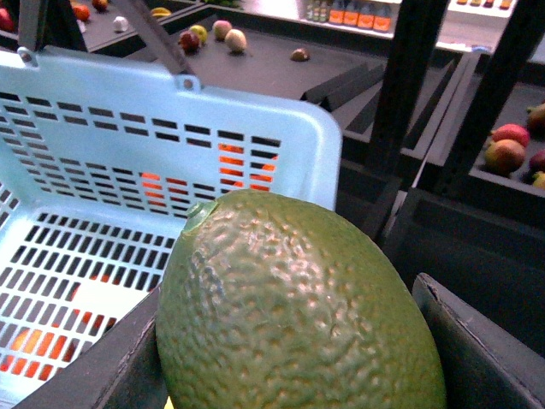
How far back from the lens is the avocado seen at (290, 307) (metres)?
approx. 0.063 m
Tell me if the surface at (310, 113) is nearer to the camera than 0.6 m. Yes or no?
yes
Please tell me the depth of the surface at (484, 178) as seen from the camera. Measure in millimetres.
approx. 676 mm
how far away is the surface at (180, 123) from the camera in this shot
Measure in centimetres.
approx. 29.5 cm
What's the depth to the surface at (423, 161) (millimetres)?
approx. 745 mm
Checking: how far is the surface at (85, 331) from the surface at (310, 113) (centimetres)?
approx. 30.4 cm
